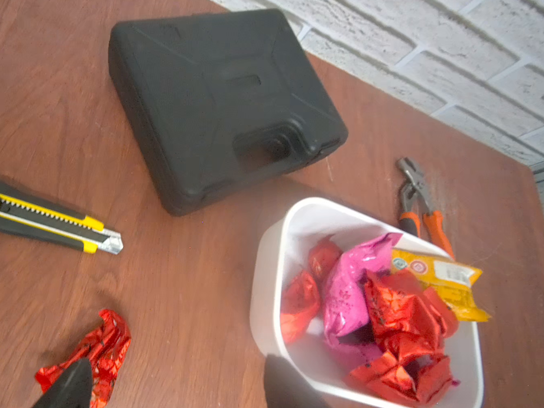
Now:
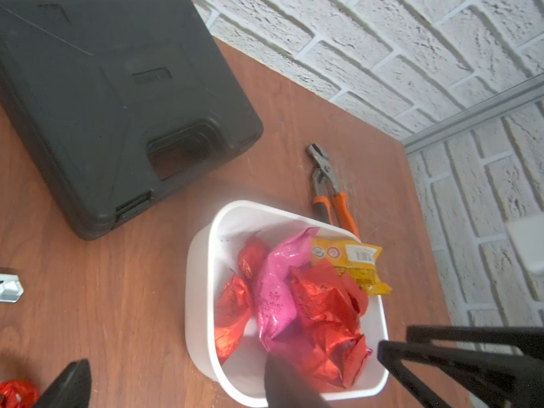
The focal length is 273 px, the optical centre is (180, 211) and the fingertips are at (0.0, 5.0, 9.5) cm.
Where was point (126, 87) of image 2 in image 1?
[221, 90]
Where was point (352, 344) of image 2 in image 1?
[433, 361]
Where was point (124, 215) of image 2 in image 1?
[209, 196]
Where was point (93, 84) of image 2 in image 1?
[194, 88]
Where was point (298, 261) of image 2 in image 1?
[374, 266]
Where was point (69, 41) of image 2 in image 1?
[179, 53]
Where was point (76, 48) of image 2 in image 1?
[184, 59]
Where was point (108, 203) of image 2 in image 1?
[197, 182]
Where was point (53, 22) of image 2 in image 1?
[170, 38]
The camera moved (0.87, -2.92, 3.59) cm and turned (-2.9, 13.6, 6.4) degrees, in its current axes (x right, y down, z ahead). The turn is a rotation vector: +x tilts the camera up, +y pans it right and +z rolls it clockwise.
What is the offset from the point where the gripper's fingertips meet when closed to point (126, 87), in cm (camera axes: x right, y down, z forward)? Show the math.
Match in image 1: (221, 90)
Lens distortion: small, but non-square pixels can throw off triangulation
Depth ≈ 24.3 cm
Right of the camera ≈ -4.8 cm
Down from the camera ≈ -10.4 cm
From the fingertips = (right, down, depth) - fingertips = (-4.8, -10.4, 24.3) - (0.0, 5.0, 9.5) = (-4.8, -15.4, 14.8) cm
Between the fingers? no
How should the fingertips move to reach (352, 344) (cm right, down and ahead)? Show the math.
Match in image 1: (433, 361)
Lens distortion: small
With the camera's turn undone = (433, 361) rotated by (2.9, -13.6, -6.4) degrees = (340, 301)
Shift in y = 301 - 344 = -43 px
Pixels from centre = 301 - 211 = 90 px
Depth = (focal length × move down - pixels from centre × move ahead) / shift = (273 × (-2.92) - 90 × 3.59) / (-43) = (-797.16 - 323.1) / (-43) = -1120.26 / (-43) = 26.1 cm
Right of the camera ≈ 16.6 cm
Down from the camera ≈ 11.8 cm
From the fingertips = (right, down, depth) - fingertips = (16.6, 11.8, 26.1) - (0.0, 5.0, 9.5) = (16.6, 6.8, 16.6) cm
Between the fingers? no
